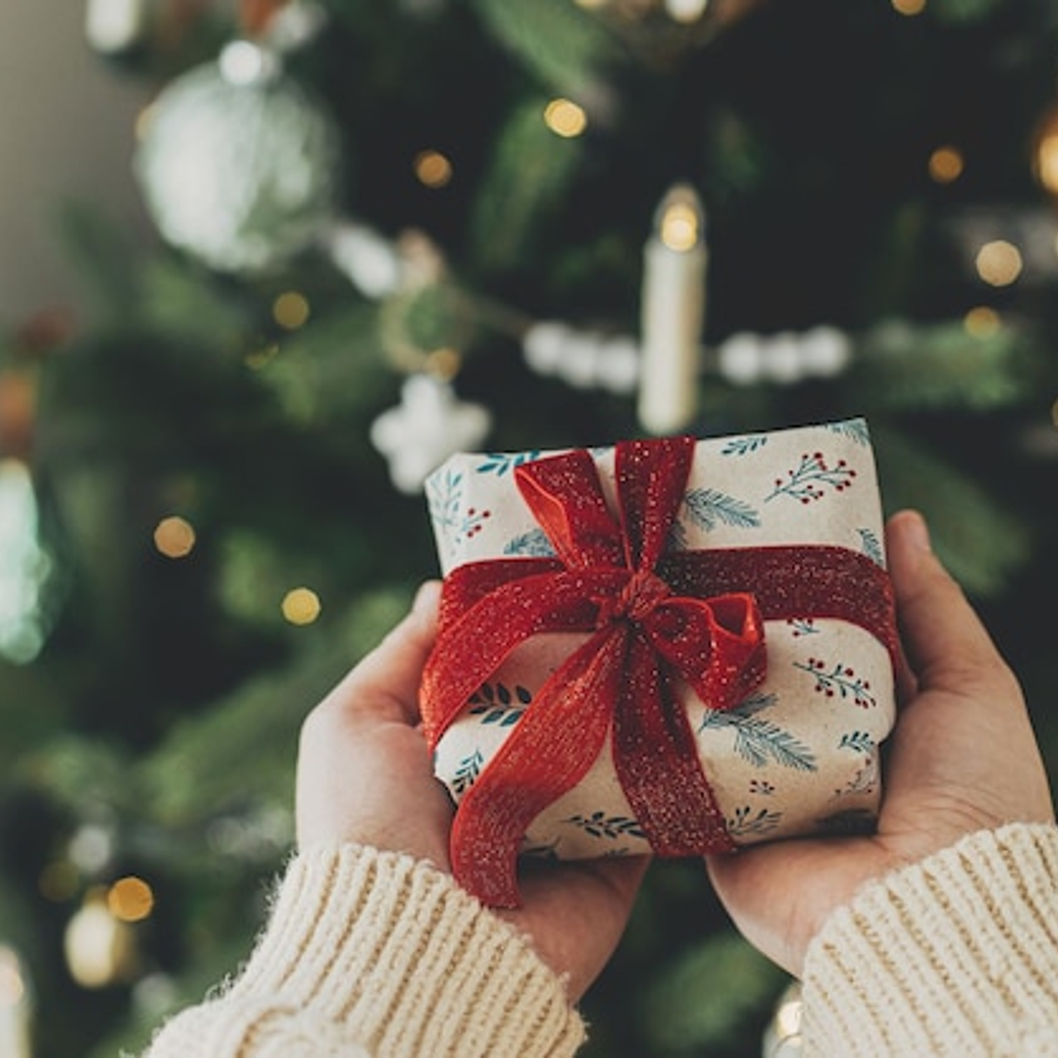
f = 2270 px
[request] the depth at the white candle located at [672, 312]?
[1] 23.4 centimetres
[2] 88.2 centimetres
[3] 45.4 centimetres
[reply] [2]
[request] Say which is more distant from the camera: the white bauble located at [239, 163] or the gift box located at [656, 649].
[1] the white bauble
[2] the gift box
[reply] [1]
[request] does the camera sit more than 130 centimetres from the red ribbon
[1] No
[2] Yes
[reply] [1]
